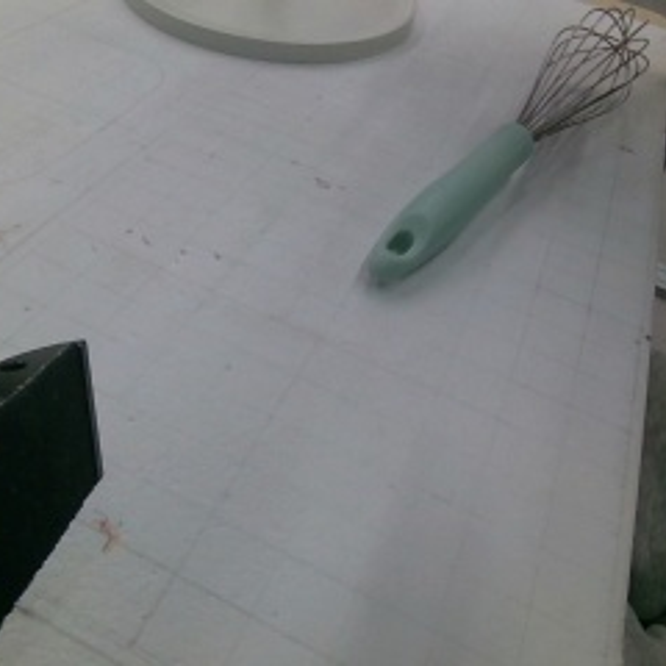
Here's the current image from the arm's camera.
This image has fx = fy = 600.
I'm wondering how far the pale green handle located at <445, 206> is from the whisk located at <595, 62>. Measure in mm. Just the number. 283
gripper aperture needed for the pale green handle located at <445, 206> (mm)? Just the number. 24
what depth is the pale green handle located at <445, 206> at
Measure in mm. Just the number. 265
How far into the scene is the whisk located at <595, 62>, counting from the camera (mm)? Just the number. 452
